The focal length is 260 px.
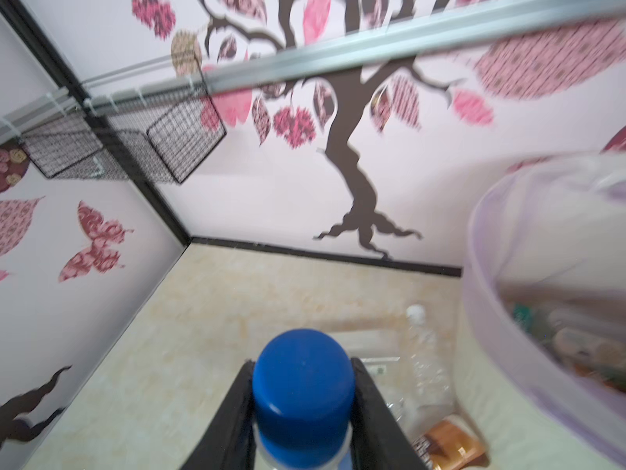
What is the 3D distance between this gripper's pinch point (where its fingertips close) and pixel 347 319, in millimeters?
466

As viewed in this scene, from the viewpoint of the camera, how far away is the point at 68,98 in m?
0.524

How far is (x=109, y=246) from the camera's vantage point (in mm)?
660

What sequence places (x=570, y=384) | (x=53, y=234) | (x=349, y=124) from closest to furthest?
1. (x=570, y=384)
2. (x=349, y=124)
3. (x=53, y=234)

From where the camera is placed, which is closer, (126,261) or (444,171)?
(444,171)

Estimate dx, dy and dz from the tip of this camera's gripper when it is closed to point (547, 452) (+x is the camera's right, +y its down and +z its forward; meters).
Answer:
(0.199, 0.122, 0.139)

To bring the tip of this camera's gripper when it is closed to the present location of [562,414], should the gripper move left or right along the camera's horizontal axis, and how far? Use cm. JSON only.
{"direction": "right", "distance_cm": 16.9}

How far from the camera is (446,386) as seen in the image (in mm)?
431

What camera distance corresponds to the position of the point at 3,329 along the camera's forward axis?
1.623 feet

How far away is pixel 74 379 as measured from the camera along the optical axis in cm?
61.4

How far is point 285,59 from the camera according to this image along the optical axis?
0.379 meters

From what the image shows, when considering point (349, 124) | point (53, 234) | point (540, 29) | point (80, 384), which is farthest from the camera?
point (80, 384)

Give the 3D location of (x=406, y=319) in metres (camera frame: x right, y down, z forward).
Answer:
(0.176, 0.150, 0.517)

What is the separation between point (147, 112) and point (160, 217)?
1.096ft

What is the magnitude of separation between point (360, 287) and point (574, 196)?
1.210ft

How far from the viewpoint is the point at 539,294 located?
1.282ft

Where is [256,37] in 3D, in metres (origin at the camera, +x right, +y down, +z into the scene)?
(-0.087, -0.285, 0.390)

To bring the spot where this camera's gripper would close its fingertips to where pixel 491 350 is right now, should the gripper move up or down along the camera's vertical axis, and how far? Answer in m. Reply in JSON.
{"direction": "down", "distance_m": 0.043}

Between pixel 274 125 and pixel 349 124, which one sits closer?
pixel 349 124

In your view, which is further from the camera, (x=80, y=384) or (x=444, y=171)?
(x=80, y=384)

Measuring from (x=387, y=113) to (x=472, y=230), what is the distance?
25.2 centimetres

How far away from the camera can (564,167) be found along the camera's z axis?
0.925 ft

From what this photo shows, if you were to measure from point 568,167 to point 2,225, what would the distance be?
88.4 centimetres

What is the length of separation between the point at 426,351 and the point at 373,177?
306 millimetres

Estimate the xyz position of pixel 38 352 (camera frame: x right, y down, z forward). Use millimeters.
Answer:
(-589, 236, 549)

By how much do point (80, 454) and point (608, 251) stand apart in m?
0.870

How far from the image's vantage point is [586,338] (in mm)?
346
